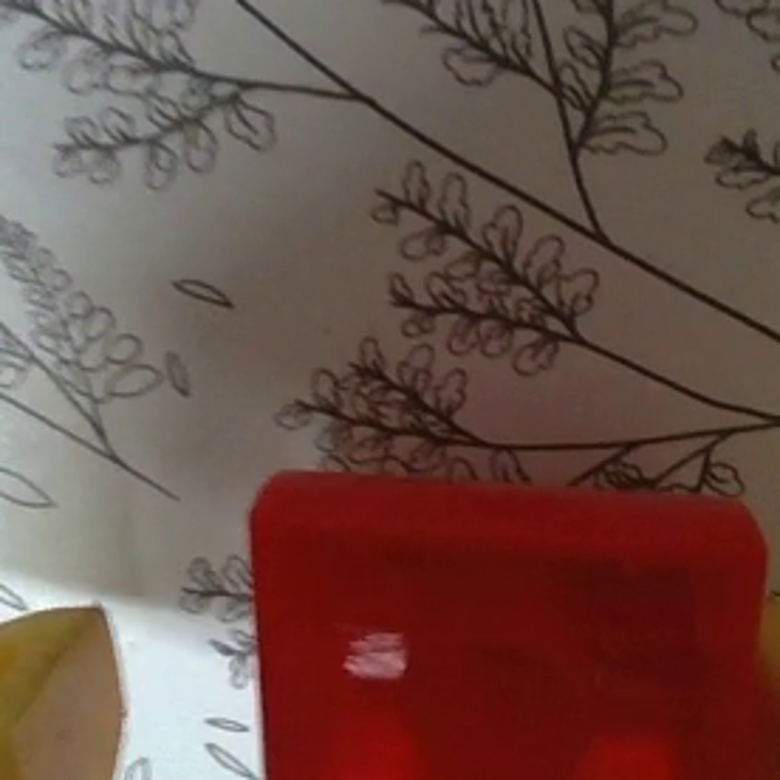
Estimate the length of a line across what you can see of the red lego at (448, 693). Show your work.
True span ≈ 3.7 cm
Opposite edges: (261, 693), (753, 693)
Apparent span = 753 - 261 = 492 px
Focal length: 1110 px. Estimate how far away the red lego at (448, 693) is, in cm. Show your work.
Depth = focal length × true span / apparent span = 1110 × 3.7 / 492 = 8.3 cm
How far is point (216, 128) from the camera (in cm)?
8.6
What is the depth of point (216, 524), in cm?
9.8
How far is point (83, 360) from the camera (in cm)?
9.4
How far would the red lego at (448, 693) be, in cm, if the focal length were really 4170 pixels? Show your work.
Depth = focal length × true span / apparent span = 4170 × 3.7 / 492 = 31.4 cm
